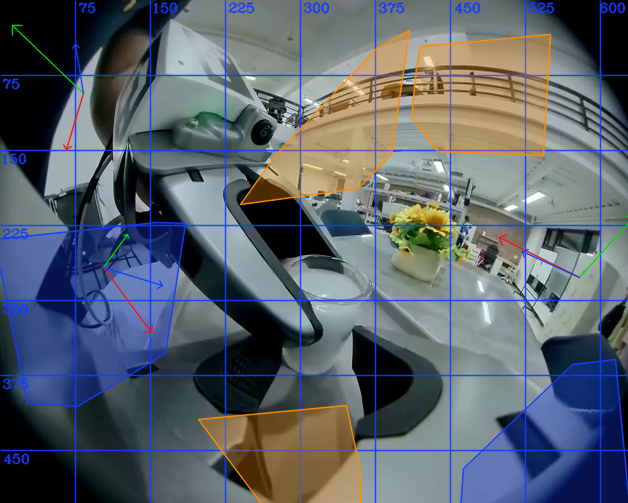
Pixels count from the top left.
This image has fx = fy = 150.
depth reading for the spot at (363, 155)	260 centimeters
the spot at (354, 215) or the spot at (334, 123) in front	the spot at (354, 215)
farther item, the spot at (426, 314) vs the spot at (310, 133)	the spot at (310, 133)
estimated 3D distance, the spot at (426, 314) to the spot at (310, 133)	462 centimeters
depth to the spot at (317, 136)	326 centimeters
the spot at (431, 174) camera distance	178 centimeters
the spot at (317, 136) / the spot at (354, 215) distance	368 centimeters
